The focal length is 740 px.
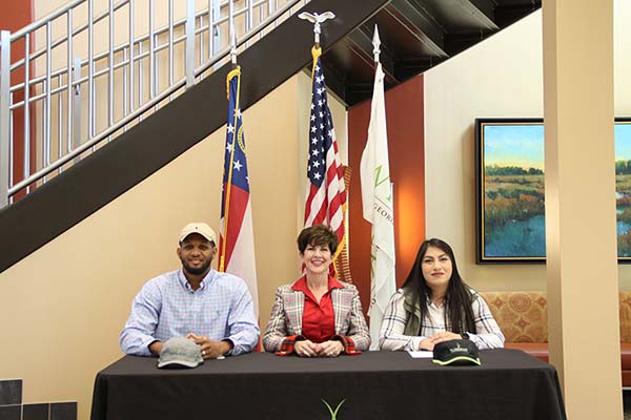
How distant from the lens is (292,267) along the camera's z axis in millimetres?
4809

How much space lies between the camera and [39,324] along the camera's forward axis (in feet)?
15.1

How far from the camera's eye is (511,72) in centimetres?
696

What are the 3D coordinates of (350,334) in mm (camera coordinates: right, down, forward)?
(174, 615, 3668)

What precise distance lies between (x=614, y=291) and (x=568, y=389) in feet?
1.71

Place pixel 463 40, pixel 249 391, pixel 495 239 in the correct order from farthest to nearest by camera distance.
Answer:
pixel 495 239 > pixel 463 40 > pixel 249 391

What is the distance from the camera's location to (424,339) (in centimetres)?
350

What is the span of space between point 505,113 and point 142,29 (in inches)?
132

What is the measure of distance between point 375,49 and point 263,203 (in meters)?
1.22

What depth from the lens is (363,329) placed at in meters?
3.63

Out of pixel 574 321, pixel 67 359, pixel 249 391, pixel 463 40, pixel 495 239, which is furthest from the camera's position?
pixel 495 239

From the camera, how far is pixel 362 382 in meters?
2.86

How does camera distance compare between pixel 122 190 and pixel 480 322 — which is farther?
pixel 122 190

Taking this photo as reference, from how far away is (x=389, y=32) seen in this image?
528 centimetres

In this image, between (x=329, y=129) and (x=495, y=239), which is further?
(x=495, y=239)

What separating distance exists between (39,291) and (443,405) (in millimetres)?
2826

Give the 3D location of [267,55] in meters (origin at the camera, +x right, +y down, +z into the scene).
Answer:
(-0.31, -0.99, 4.75)

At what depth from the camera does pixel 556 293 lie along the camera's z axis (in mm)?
3641

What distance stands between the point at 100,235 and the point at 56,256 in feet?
0.97

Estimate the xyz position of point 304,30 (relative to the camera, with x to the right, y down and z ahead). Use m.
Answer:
(-0.07, -1.15, 4.76)

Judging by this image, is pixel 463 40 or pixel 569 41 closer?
pixel 569 41

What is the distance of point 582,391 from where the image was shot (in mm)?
3551

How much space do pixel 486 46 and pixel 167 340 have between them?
4830 mm
